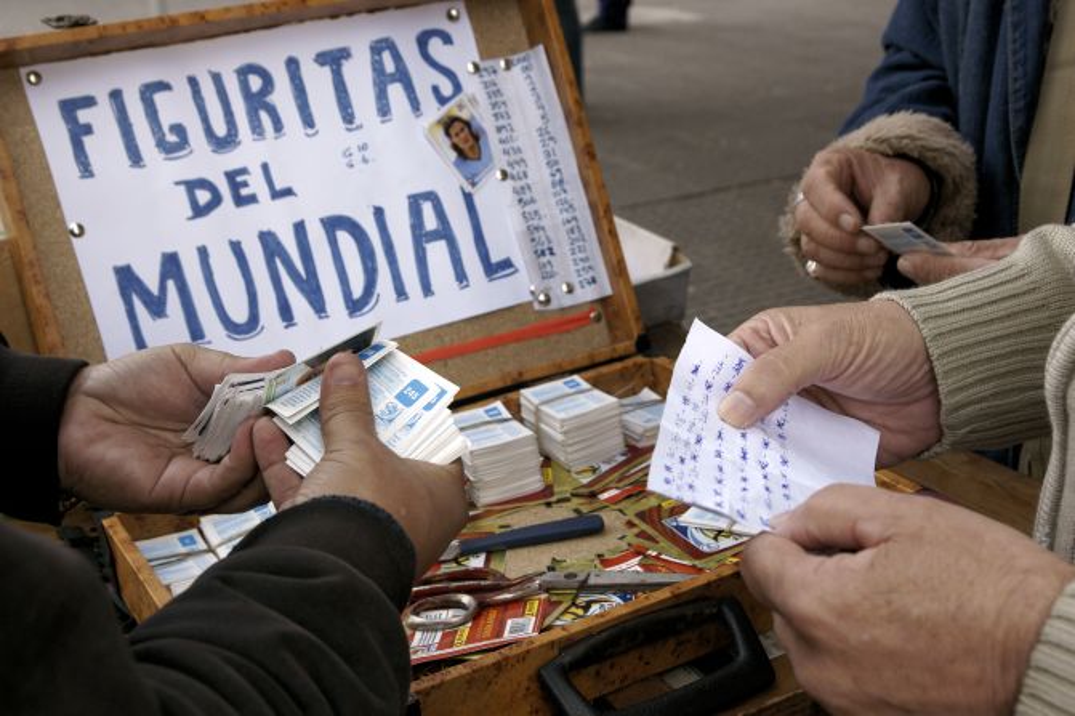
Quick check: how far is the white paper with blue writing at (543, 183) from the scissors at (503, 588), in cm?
About 43.8 centimetres apart.
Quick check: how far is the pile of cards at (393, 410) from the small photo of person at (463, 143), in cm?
About 41.9 centimetres apart.
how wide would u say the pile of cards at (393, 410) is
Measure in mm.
That'd be about 64 millimetres.
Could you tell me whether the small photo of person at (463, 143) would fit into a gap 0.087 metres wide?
yes
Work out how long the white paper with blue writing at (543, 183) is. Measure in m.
Around 0.215 metres, longest side.
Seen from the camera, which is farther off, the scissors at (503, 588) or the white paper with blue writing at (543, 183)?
The white paper with blue writing, it's more distant.
